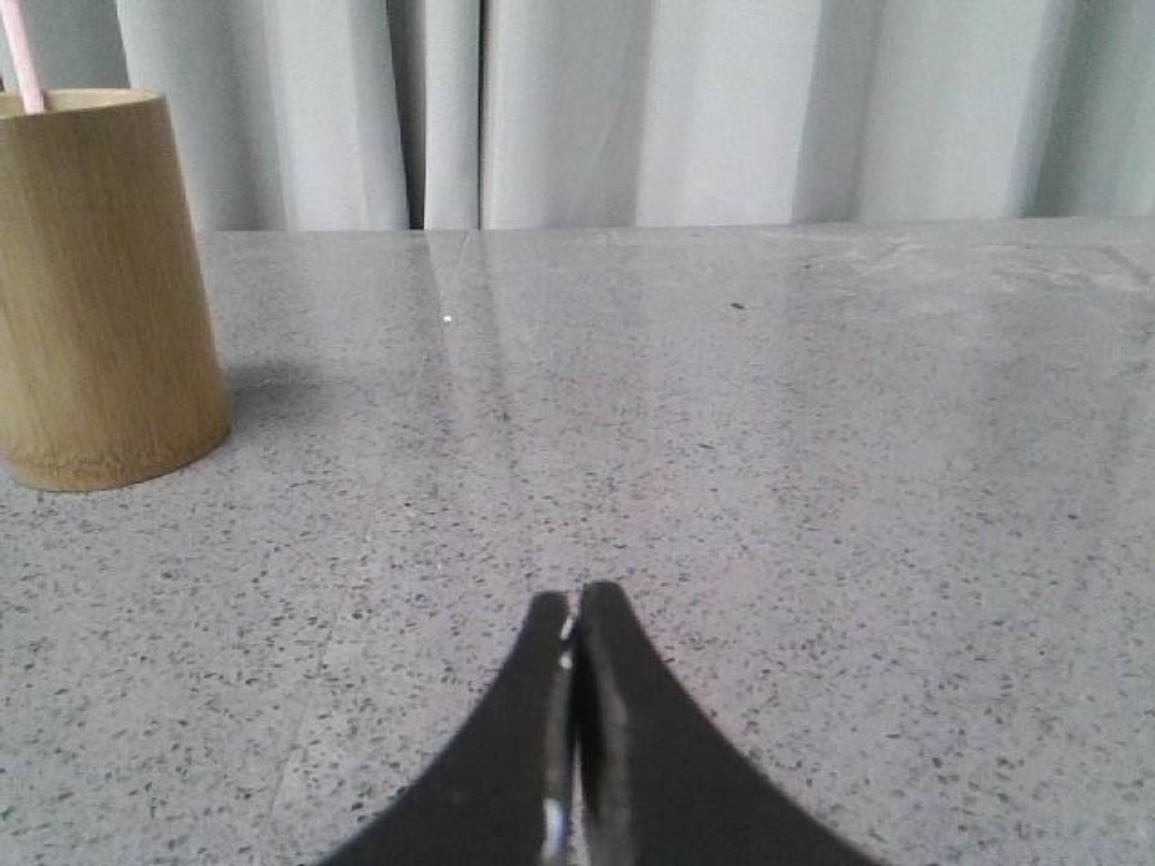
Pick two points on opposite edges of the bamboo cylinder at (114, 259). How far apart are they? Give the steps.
True size ≈ 14.6 cm
Edge pixels: (114, 91), (114, 486)
Size in pixels = 486 − 91 = 395 px
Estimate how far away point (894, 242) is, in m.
0.62
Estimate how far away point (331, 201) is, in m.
0.66
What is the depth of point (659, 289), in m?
0.53
